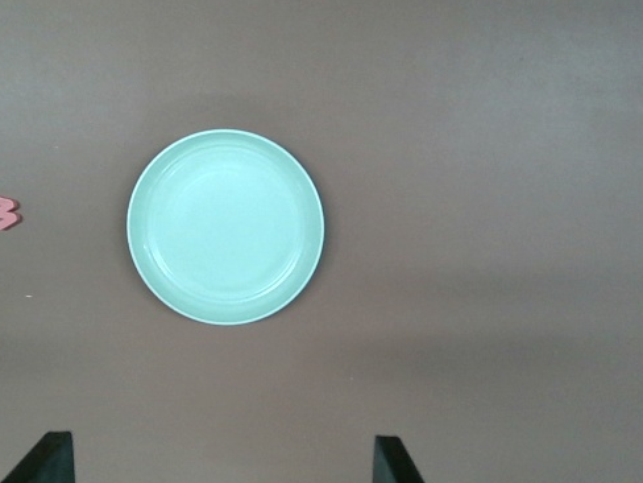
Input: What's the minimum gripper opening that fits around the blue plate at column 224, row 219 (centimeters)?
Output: 19.7 cm.
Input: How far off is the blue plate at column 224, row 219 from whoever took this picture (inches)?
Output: 20.9 in.
